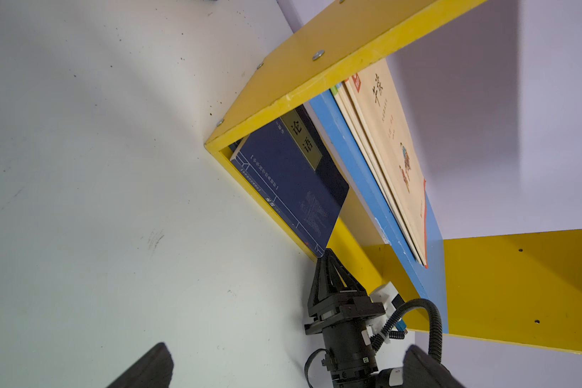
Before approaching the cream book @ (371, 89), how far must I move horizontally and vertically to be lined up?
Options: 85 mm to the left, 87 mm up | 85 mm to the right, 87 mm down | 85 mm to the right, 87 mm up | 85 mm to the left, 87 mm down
85 mm to the right, 87 mm up
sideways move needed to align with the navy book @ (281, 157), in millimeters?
8 mm to the left.
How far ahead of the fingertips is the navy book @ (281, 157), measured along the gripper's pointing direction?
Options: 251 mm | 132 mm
251 mm
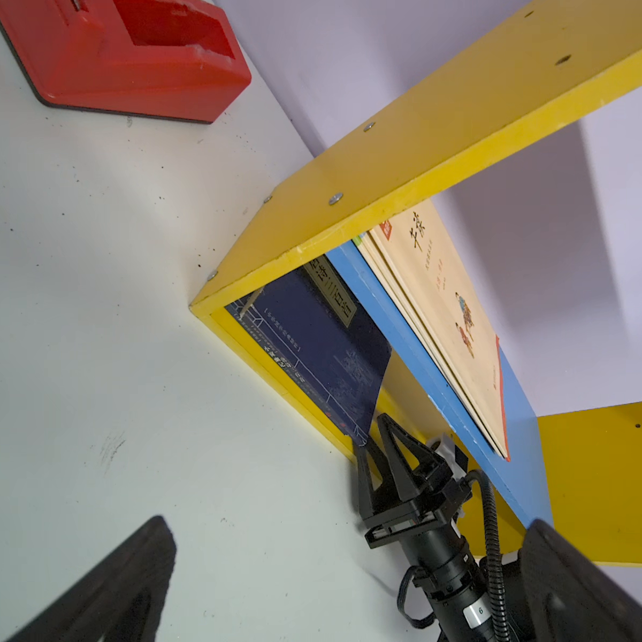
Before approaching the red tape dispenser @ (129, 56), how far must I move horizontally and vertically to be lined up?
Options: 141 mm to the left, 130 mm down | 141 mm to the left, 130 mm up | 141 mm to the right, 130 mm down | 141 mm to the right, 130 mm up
141 mm to the left, 130 mm up
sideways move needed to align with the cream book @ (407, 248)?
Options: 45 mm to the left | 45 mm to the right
45 mm to the right
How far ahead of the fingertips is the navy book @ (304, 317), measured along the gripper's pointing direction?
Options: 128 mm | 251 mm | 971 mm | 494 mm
251 mm
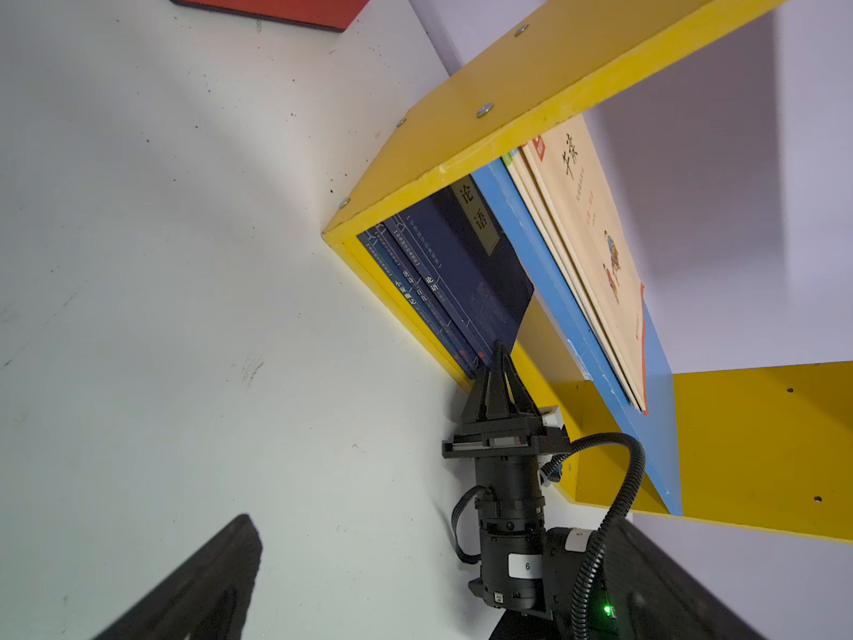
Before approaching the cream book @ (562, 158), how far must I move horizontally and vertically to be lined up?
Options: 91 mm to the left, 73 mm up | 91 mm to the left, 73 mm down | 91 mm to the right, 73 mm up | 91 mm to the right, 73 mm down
91 mm to the right, 73 mm up
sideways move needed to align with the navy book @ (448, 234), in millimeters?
15 mm to the right.
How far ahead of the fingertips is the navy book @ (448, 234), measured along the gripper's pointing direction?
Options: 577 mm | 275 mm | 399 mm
275 mm
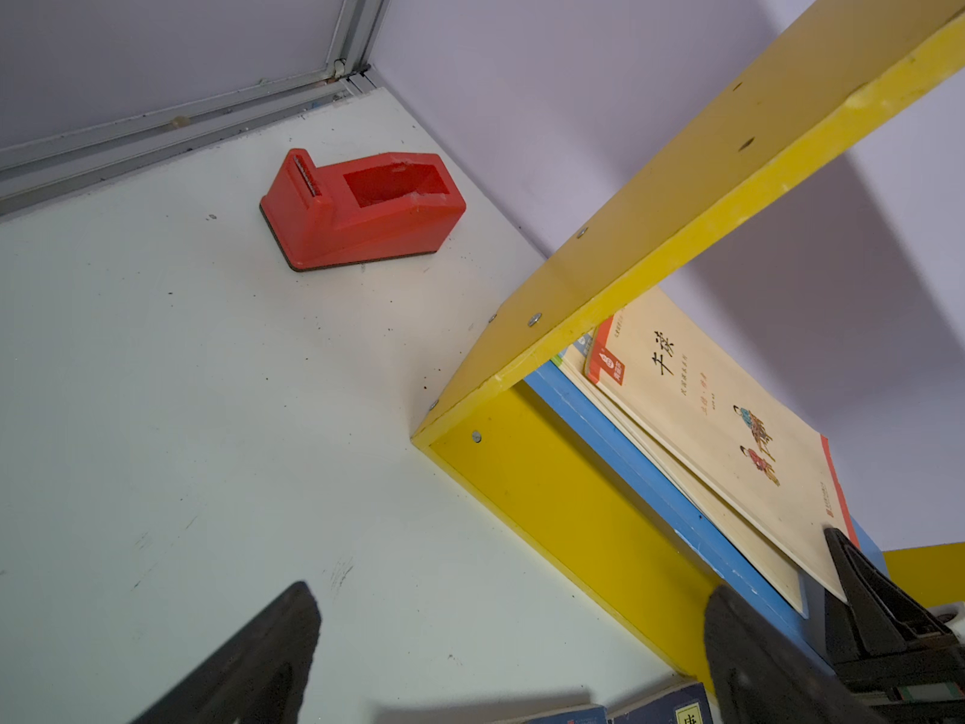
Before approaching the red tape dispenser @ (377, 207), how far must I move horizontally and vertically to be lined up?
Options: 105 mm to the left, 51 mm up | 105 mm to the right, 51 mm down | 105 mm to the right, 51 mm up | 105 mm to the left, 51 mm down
105 mm to the left, 51 mm up
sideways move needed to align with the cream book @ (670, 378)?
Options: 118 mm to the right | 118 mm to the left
118 mm to the right
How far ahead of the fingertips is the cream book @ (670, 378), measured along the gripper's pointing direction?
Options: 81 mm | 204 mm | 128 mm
204 mm
